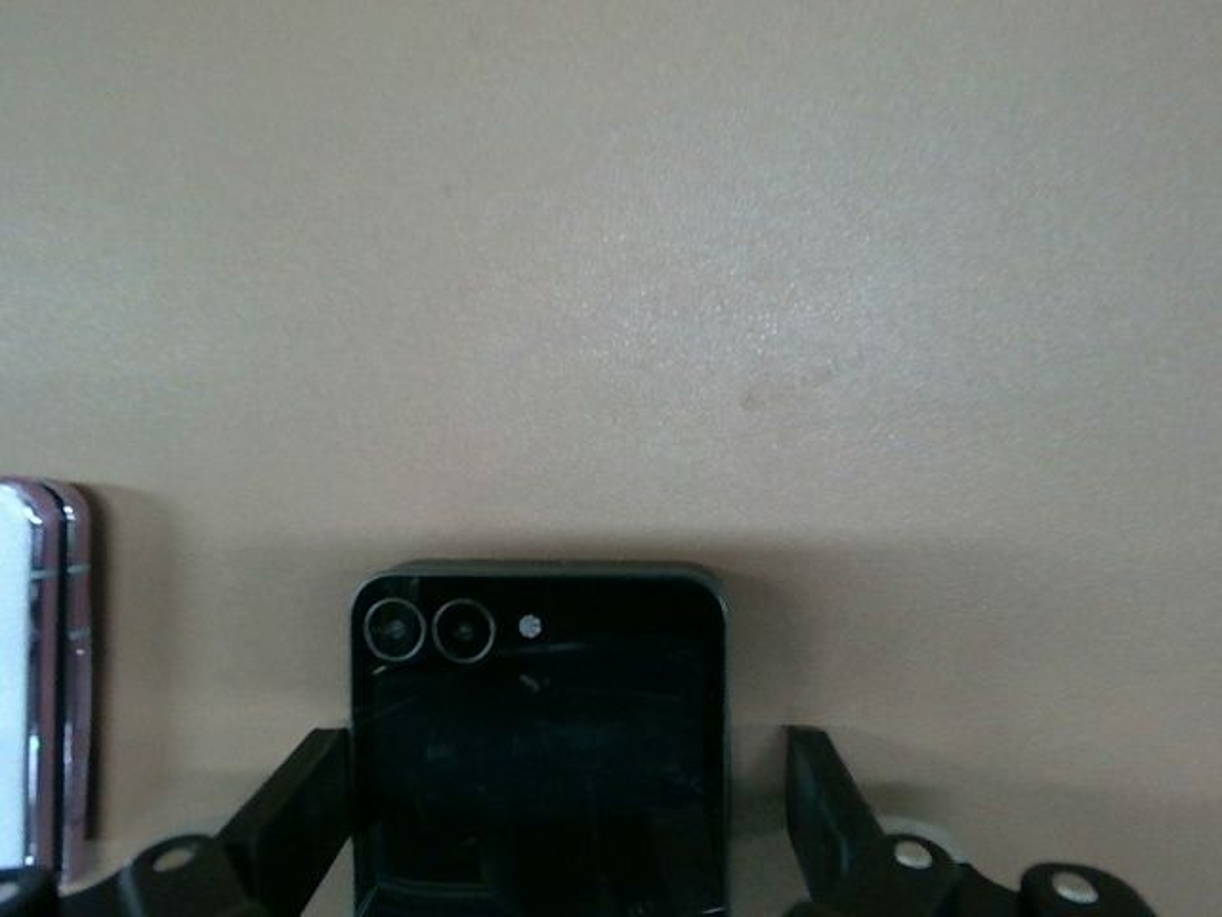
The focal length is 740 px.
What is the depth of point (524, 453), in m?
0.15
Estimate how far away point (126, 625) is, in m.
0.16
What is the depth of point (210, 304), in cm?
15.4
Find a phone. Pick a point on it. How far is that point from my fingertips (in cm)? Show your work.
Where the fingertips would meet: pixel (570, 746), depth ≈ 16.4 cm
Phone: pixel (541, 702), depth ≈ 13.2 cm
Ahead = object depth − fingertip depth = 13.2 − 16.4 = -3.2 cm
Right of the fingertips ≈ -0.3 cm
Down from the fingertips ≈ -2.0 cm
Straight-line distance = √(ahead² + right² + down²) = √((-3.2)² + (-0.3)² + (-2.0)²) = 3.8 cm
